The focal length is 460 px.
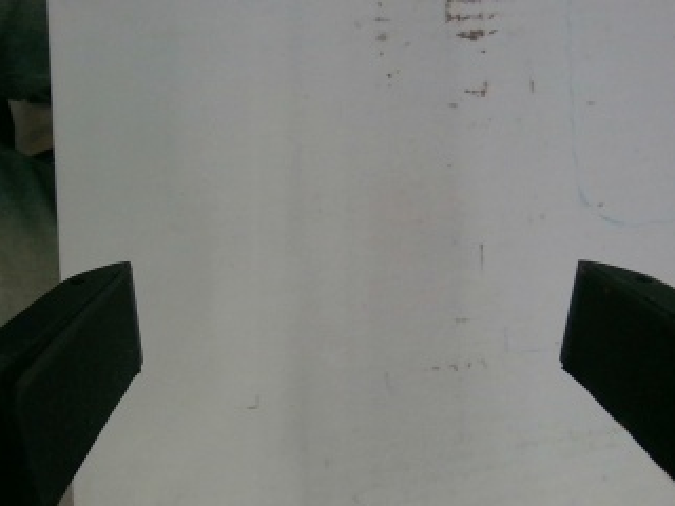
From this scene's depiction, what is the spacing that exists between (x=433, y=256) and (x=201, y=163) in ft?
0.468

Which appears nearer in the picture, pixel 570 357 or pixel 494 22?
pixel 570 357

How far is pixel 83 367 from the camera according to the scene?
0.238ft

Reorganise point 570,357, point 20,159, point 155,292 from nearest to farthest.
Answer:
point 570,357 → point 155,292 → point 20,159

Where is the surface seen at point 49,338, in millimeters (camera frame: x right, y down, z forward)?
(-43, 13, 66)

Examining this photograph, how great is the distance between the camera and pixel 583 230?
28.8 centimetres

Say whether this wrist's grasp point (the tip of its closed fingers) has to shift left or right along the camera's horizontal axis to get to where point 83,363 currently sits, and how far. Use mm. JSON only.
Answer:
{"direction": "left", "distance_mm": 44}

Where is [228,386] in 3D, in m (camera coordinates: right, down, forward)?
(-0.061, 0.075, 0.253)

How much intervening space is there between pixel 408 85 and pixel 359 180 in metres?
0.063

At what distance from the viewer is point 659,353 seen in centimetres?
7.7

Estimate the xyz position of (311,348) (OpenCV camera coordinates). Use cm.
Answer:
(-1.5, 5.4, 26.0)

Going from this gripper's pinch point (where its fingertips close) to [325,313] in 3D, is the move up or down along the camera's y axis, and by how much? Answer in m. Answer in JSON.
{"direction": "down", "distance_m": 0.028}

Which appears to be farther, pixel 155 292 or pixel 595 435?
pixel 595 435

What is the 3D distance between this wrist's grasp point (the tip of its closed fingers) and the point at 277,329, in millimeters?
153

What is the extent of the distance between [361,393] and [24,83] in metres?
0.407

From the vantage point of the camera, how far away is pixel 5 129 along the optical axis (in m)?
0.412

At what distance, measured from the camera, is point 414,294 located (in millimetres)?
270

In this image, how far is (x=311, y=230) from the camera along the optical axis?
0.854 ft

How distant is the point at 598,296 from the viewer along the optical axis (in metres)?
0.091

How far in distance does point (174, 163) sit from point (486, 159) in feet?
0.593

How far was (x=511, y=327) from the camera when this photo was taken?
11.03 inches

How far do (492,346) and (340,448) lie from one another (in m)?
0.107

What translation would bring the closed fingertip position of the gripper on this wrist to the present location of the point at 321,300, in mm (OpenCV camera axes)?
(-11, 21, 149)

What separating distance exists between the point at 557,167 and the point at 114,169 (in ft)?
0.847

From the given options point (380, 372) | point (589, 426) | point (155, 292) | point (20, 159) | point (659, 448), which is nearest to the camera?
point (659, 448)

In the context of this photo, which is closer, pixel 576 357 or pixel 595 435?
pixel 576 357

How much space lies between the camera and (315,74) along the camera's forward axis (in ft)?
0.854
